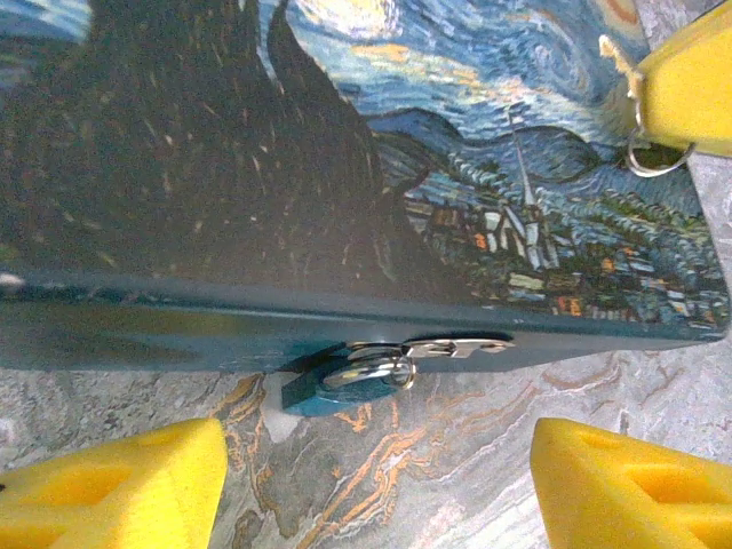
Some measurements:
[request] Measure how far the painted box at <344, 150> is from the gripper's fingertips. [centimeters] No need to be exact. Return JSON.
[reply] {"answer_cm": 6}
